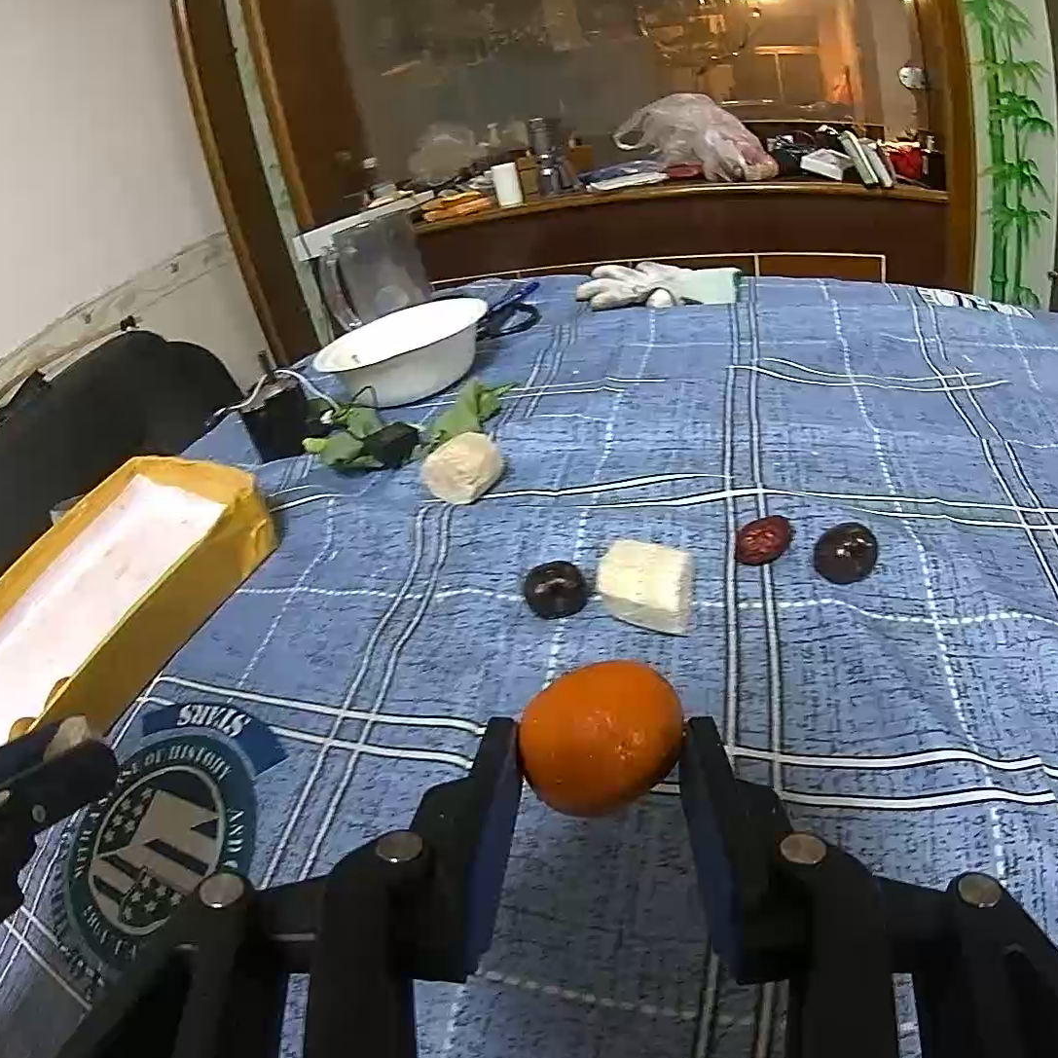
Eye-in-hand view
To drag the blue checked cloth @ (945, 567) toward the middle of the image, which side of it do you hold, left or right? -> Left
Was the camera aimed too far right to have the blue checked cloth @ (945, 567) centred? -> No
